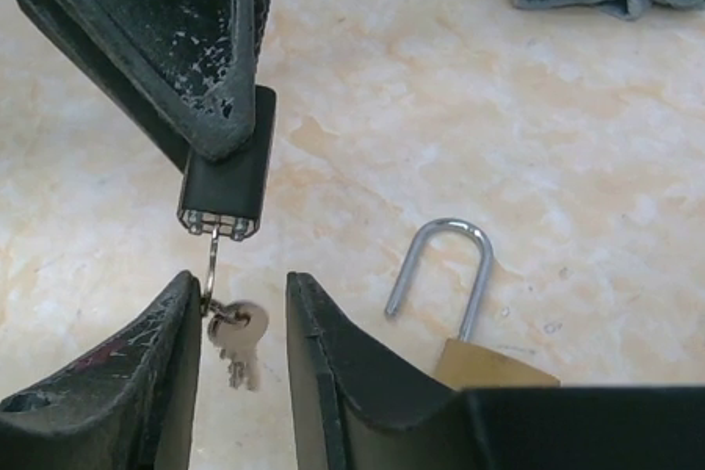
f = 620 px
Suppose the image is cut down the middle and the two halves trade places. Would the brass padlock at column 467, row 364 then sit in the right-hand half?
No.
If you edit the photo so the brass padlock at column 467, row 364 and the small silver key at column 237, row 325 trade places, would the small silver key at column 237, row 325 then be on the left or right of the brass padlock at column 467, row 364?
Right.
